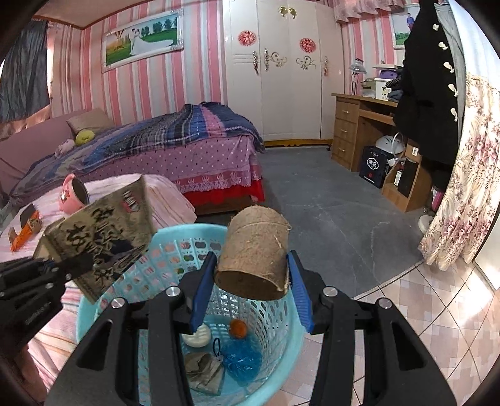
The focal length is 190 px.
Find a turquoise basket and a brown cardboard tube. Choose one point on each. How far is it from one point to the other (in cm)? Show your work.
Turquoise basket: pixel (177, 250), depth ~ 26.5 cm
Brown cardboard tube: pixel (252, 269), depth ~ 10.8 cm
Gap in the image plane ~ 11.2 cm
Depth gap = 26.5 - 10.8 = 15.7 cm
Distance = sqrt(gap in the image plane**2 + depth gap**2) = sqrt(11.2**2 + 15.7**2) = 19.3 cm
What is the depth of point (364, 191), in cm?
132.5
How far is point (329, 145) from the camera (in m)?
2.32
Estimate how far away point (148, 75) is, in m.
2.01
